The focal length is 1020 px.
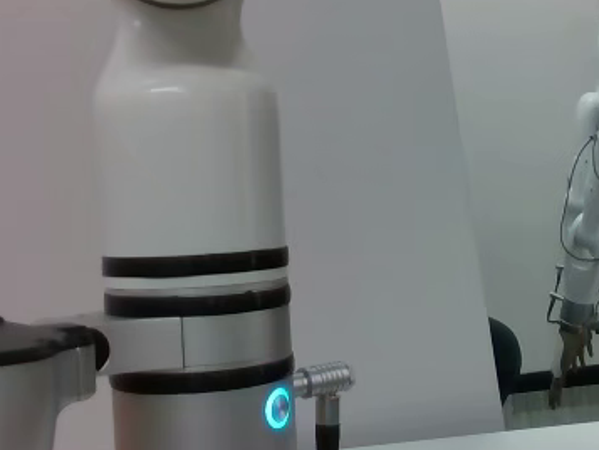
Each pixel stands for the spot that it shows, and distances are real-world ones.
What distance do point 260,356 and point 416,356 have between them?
45.8 centimetres

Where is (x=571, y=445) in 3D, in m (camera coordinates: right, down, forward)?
(0.191, 0.155, 0.700)

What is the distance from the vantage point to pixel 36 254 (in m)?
0.819

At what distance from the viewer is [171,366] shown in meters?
0.333

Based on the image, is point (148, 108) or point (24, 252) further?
point (24, 252)

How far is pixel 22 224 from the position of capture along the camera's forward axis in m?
0.816

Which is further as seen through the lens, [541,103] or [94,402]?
[541,103]

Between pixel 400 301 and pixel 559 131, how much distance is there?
1783mm

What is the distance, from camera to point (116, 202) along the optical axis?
1.128 feet

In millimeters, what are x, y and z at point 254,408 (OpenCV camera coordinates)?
(-15, 61, 338)

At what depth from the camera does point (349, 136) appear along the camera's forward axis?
2.498 feet

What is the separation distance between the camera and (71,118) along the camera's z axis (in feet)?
2.603

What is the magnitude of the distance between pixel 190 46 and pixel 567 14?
2192mm

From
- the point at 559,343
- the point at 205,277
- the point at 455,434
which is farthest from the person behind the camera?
the point at 559,343

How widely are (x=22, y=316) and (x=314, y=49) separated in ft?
1.032

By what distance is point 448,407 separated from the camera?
0.785 metres

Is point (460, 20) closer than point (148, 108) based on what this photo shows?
No

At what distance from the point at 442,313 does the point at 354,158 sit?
5.33 inches

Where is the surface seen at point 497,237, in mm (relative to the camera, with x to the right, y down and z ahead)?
(501, 31, 2561)

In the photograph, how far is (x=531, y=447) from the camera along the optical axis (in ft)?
2.333

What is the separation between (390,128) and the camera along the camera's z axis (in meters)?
0.755

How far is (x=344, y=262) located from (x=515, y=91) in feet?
5.835

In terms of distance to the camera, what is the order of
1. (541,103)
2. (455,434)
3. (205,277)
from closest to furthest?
(205,277) → (455,434) → (541,103)
